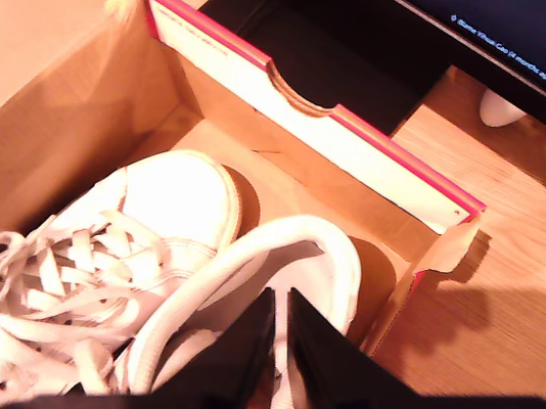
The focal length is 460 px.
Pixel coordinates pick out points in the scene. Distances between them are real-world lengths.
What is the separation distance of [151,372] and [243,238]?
0.078 m

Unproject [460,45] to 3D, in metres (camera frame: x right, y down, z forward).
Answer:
(0.092, -0.078, 0.228)

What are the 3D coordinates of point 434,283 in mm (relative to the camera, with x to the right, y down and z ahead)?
(107, 53, 310)

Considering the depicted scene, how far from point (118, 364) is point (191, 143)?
0.587ft

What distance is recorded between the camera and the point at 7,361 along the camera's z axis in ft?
0.652

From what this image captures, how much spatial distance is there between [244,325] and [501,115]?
0.987ft

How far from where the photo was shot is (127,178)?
0.946 feet

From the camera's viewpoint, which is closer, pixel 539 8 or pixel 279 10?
pixel 539 8

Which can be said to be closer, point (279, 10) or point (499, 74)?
point (499, 74)

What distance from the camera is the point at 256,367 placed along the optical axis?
0.090 meters

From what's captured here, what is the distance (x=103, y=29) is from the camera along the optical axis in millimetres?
247

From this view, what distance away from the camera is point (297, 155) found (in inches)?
11.56

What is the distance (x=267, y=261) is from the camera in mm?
301

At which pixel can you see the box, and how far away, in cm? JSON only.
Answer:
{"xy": [369, 145], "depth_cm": 22.3}

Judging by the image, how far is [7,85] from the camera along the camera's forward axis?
236mm

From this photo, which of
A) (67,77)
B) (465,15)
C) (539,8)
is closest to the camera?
(539,8)

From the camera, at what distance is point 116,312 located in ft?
0.772

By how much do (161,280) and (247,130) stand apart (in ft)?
0.385
